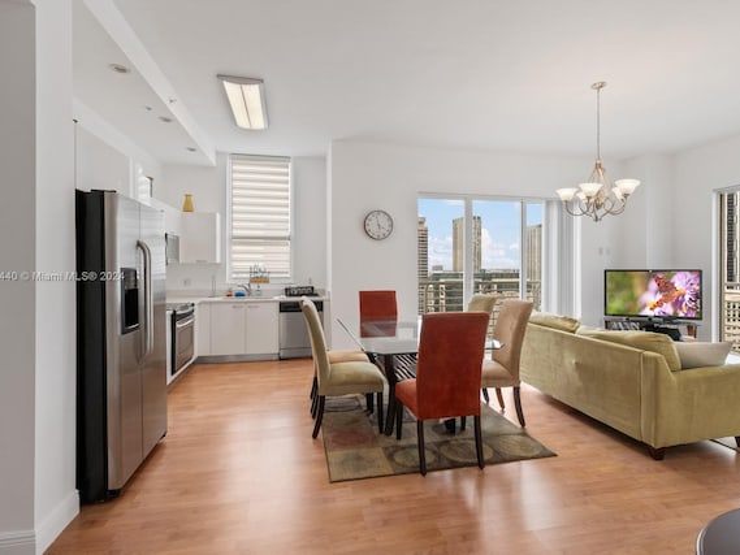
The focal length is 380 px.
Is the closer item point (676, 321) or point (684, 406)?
point (684, 406)

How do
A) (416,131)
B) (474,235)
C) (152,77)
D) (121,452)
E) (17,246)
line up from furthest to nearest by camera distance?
(474,235) > (416,131) > (152,77) > (121,452) > (17,246)

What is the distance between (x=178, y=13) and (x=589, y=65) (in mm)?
3126

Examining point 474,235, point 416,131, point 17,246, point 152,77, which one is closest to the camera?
point 17,246

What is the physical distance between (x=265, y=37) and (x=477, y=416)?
3037mm

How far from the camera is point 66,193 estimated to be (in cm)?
199

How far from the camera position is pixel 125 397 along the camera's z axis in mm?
2215

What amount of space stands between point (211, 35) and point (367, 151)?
2621 mm

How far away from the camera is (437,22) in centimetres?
261

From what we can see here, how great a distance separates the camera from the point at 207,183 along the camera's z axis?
5.68 metres

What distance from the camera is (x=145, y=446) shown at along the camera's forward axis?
2.47 m

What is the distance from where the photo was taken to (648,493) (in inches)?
85.0

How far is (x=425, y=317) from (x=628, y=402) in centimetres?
161

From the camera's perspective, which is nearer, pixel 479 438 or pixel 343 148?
pixel 479 438

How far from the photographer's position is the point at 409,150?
17.4 ft

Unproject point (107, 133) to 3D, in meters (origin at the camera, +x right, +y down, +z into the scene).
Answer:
(-2.62, -1.44, 3.87)

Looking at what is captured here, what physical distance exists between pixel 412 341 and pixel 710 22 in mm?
2993

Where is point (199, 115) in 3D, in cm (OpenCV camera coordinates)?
(-187, -178, 425)

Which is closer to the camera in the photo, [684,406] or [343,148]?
[684,406]

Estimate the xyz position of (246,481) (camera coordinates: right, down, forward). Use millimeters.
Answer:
(-743, 1230, 2328)

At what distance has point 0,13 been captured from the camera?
170cm

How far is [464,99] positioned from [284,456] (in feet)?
11.7

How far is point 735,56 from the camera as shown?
2982mm
